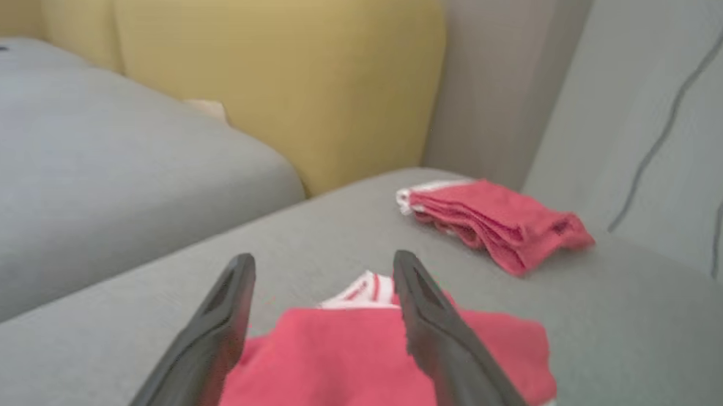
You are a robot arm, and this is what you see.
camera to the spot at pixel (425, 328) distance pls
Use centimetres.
About 7.8 cm
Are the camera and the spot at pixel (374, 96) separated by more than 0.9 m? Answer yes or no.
No
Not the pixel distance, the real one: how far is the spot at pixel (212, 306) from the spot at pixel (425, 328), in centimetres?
About 5.0 cm
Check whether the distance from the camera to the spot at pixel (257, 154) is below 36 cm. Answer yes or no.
No
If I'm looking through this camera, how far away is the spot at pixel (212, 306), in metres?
About 0.081 m
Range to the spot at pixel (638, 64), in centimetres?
About 83.7 cm
